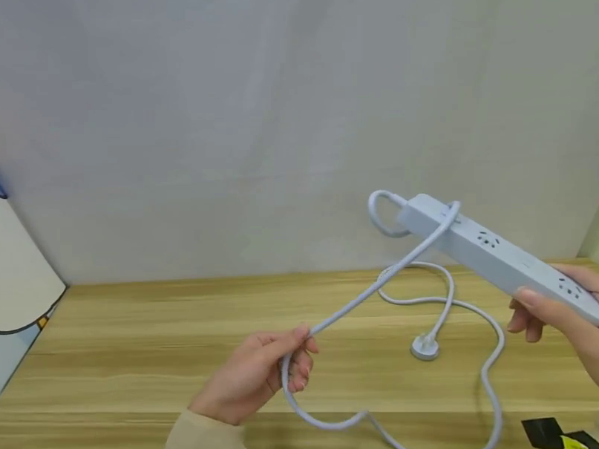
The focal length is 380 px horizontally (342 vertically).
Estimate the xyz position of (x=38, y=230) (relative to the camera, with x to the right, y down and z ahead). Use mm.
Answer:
(-495, 12, 657)

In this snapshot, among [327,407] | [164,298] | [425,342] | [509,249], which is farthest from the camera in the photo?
[164,298]

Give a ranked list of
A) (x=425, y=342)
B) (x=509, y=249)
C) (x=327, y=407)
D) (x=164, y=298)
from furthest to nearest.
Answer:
(x=164, y=298) → (x=425, y=342) → (x=327, y=407) → (x=509, y=249)

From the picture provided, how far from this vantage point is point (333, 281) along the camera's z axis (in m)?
0.701

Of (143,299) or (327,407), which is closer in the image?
(327,407)

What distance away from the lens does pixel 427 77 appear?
1.910 feet

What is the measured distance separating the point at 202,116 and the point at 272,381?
0.441 meters

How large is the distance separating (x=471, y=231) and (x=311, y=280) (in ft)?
1.250

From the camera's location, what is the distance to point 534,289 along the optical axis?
328 mm

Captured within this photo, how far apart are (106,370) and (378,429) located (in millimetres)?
421

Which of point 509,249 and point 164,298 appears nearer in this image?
point 509,249

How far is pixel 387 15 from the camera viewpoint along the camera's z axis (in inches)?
21.46

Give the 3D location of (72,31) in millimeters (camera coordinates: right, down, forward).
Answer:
(-343, -325, 541)

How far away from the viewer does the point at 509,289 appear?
335 mm

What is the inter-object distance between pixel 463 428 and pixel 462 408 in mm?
28

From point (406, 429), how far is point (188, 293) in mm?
424

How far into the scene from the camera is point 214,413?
0.359m

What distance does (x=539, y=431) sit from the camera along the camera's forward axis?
0.366 m

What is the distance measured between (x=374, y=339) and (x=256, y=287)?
8.86 inches

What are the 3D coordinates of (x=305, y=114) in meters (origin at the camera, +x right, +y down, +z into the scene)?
(0.007, -0.188, 0.598)

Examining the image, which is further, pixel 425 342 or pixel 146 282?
pixel 146 282

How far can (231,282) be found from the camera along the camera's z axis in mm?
713

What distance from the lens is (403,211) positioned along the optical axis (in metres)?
0.378
